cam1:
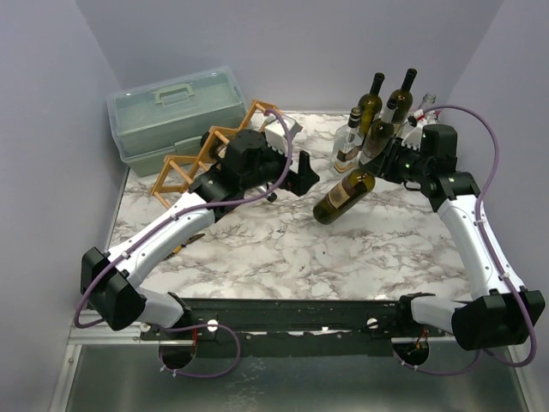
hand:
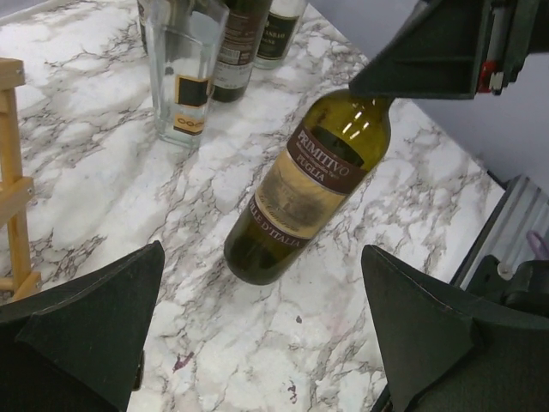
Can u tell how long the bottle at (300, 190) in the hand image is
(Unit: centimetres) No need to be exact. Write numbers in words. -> Twenty centimetres
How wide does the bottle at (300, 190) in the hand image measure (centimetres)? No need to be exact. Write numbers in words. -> Seven centimetres
